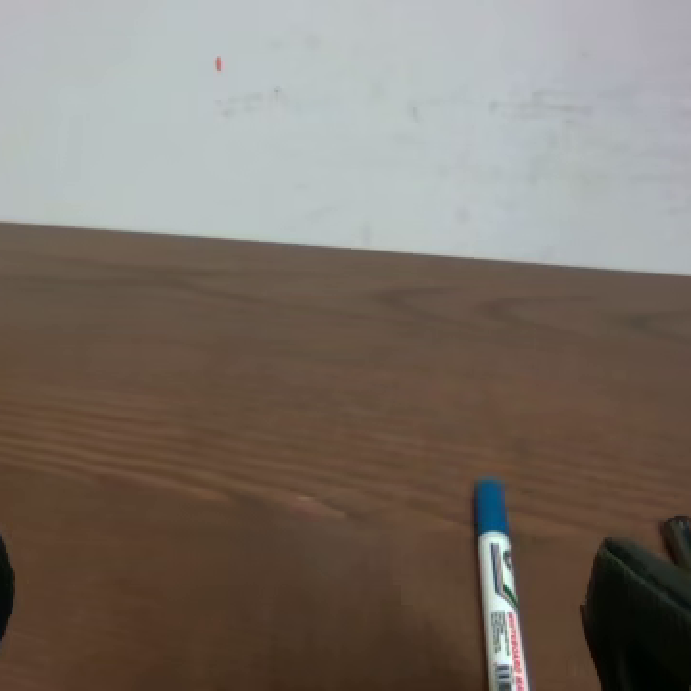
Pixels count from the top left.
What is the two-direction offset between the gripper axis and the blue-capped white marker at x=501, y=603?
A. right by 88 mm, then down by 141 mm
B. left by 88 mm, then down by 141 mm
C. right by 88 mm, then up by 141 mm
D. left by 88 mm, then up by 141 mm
A.
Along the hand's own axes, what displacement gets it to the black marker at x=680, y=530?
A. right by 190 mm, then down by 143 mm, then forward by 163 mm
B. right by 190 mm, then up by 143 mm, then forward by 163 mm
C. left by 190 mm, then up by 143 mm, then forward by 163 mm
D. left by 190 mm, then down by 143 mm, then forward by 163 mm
A.
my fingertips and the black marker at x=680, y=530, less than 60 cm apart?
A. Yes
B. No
A.
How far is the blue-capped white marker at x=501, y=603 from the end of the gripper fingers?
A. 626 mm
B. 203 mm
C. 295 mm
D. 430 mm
B.
